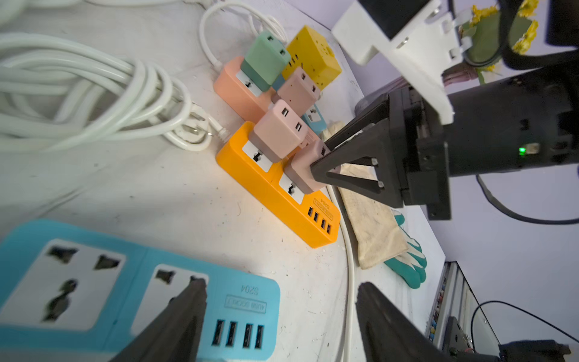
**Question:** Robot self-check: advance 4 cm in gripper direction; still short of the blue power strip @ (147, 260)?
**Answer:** No.

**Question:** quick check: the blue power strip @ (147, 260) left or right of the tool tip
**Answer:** Left.

